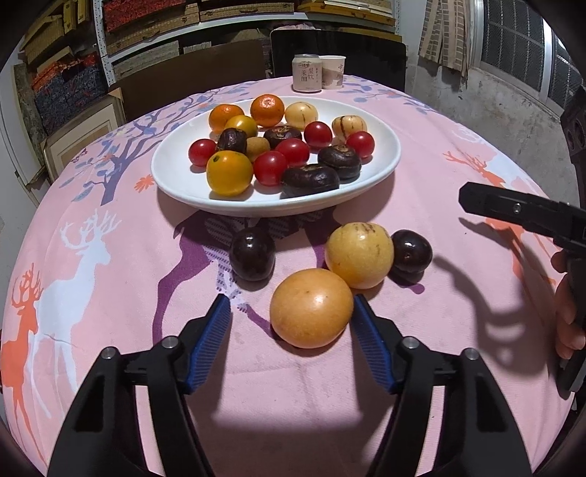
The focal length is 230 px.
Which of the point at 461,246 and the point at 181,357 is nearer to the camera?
the point at 181,357

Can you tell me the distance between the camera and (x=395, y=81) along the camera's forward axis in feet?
3.96

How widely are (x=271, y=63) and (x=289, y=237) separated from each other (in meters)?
1.34

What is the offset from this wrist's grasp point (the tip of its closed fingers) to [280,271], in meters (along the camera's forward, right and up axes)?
(0.016, -0.006, 0.015)

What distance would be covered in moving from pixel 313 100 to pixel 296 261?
259mm

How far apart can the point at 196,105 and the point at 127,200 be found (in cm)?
32.4

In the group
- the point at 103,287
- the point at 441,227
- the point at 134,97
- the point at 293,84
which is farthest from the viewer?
the point at 134,97

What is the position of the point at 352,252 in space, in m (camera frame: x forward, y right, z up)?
(0.114, 0.033, -0.005)

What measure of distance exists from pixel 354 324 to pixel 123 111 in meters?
1.41

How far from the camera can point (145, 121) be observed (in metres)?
0.39

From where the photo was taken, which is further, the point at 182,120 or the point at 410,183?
the point at 182,120

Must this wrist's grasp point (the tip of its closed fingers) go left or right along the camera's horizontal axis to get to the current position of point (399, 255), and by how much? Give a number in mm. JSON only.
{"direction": "right", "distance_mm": 67}

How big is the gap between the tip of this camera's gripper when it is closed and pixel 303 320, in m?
0.03

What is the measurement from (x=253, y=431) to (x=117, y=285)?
14.5cm

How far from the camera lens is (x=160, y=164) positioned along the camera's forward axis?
0.607 feet

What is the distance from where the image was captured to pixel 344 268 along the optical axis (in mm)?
117

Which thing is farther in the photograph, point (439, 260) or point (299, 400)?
point (439, 260)

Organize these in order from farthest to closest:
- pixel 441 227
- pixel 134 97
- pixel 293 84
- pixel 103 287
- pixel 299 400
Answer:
pixel 134 97
pixel 293 84
pixel 441 227
pixel 103 287
pixel 299 400

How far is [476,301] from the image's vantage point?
118mm

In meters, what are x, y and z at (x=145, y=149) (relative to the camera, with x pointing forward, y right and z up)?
(0.280, -0.228, 0.145)

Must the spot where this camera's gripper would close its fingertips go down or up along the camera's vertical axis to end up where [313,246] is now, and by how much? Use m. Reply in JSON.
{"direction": "up", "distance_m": 0.032}

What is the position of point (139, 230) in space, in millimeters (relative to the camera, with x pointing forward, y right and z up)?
(173, -138, 10)

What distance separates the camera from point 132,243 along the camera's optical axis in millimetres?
165

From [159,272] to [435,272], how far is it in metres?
0.20

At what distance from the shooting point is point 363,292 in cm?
13.4

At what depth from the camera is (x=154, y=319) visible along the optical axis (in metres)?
0.12

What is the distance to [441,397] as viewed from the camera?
0.276ft
